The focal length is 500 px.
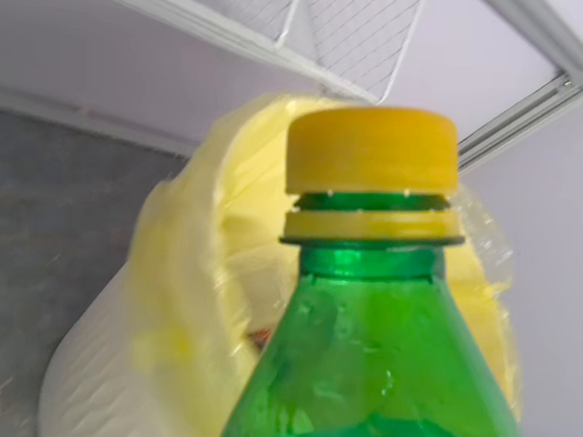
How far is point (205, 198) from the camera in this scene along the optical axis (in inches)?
9.41

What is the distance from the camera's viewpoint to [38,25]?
508 millimetres

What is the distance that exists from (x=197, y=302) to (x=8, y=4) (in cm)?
39.3

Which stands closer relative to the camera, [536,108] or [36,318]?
[36,318]

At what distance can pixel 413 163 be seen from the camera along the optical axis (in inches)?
3.11

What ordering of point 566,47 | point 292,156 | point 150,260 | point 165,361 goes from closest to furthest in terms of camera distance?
point 292,156 → point 165,361 → point 150,260 → point 566,47

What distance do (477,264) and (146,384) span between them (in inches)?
10.82

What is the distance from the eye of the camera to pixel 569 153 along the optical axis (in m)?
0.695

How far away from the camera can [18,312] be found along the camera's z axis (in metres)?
0.465

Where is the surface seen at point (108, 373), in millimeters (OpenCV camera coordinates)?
(-109, 89, 321)

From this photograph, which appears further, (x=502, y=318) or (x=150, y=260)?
(x=502, y=318)

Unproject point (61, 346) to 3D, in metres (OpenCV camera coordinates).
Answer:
(-0.186, 0.101, 0.444)

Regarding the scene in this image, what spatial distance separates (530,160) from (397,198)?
2.456ft

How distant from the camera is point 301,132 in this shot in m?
0.085

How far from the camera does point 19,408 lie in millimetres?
435

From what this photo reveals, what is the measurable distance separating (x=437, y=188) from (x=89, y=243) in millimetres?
503

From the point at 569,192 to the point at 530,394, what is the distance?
0.926 feet

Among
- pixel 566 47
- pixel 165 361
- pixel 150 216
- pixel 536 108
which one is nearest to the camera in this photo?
pixel 165 361

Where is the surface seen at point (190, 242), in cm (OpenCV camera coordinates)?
(-4.2, 1.1, 23.0)

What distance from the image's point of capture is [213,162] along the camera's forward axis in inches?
10.09

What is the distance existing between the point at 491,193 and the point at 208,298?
66.9 centimetres

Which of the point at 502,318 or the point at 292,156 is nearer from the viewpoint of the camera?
the point at 292,156

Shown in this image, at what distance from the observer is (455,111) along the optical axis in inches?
29.54
